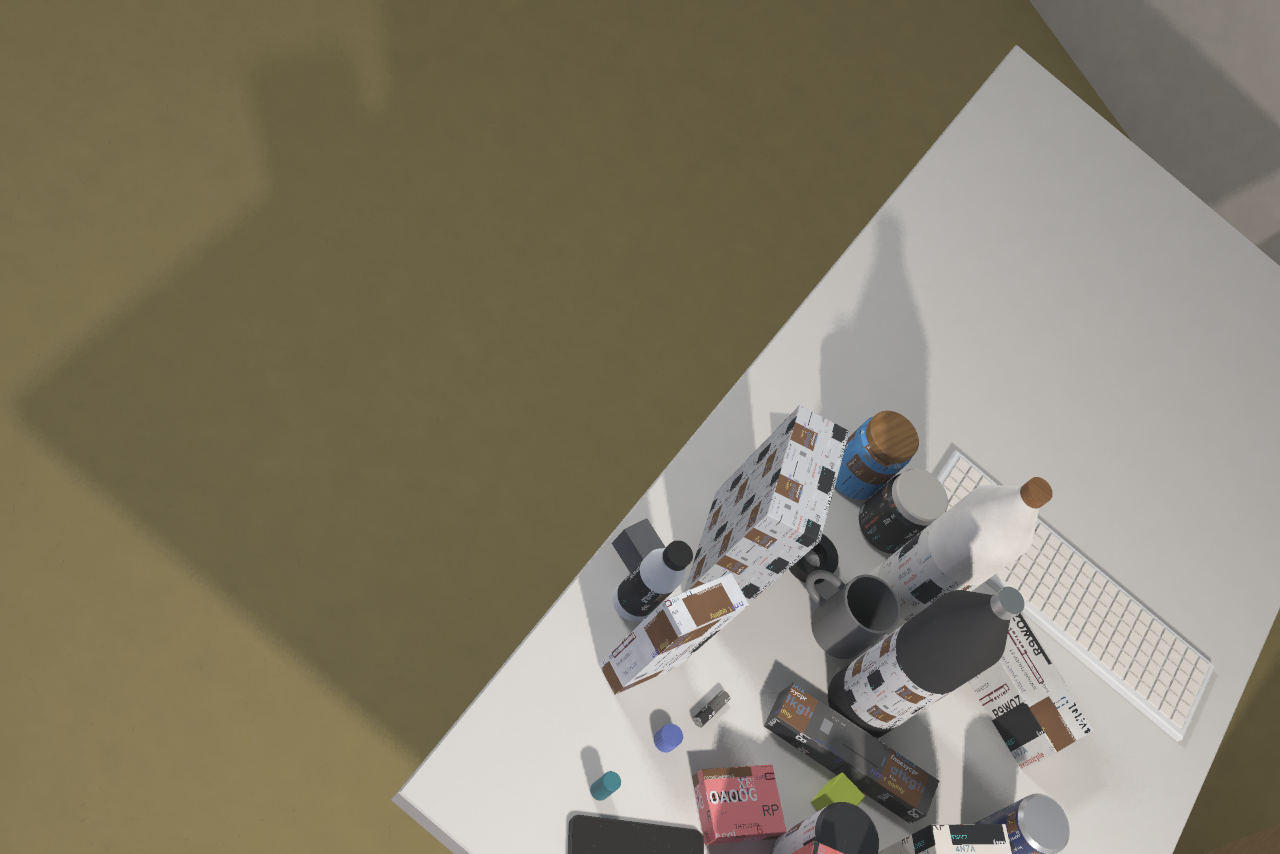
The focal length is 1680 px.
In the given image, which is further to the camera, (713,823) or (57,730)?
(57,730)

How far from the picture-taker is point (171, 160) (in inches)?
118.29

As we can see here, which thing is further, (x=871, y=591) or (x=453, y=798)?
(x=871, y=591)

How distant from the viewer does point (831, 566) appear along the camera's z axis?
1.989 meters

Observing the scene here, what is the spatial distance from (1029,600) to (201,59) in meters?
1.900

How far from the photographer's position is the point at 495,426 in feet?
9.857

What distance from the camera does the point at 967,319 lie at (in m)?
2.300

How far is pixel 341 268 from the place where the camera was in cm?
303.6

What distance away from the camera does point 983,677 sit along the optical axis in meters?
1.985

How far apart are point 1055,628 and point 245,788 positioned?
1.231 meters

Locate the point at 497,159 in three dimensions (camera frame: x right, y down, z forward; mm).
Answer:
(-280, -526, 3299)

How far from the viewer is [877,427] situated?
6.546 feet

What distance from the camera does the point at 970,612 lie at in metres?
1.713

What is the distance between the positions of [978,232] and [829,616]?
2.397ft

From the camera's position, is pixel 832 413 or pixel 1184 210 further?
pixel 1184 210

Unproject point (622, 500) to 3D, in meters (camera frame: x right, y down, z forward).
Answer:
(-0.032, 0.133, 3.035)

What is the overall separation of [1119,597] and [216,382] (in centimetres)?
152.2
